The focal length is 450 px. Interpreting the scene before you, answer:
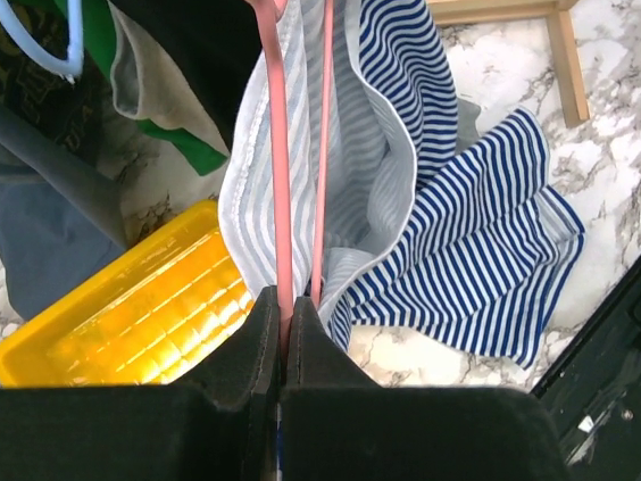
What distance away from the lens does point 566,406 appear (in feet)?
1.503

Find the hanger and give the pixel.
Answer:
[280, 174]

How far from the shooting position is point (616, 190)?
491 millimetres

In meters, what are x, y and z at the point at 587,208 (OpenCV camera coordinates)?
(0.291, -0.035, 0.487)

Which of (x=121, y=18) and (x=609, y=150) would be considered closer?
(x=121, y=18)

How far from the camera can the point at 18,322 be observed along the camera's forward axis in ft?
1.462

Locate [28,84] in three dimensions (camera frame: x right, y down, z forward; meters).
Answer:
(-0.222, -0.119, 0.334)

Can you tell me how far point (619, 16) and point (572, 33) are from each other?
8.5cm

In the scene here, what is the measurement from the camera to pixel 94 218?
0.344m

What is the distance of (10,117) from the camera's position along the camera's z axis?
251 millimetres

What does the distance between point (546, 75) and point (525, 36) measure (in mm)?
50

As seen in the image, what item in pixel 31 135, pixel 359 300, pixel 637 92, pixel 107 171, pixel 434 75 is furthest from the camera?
pixel 637 92

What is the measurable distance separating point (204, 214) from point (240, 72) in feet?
0.556

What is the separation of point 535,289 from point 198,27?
0.385 m

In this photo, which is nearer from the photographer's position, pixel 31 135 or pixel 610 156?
pixel 31 135

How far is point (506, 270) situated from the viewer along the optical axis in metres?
0.439

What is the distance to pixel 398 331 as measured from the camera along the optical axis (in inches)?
18.16

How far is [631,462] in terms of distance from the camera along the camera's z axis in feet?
1.488
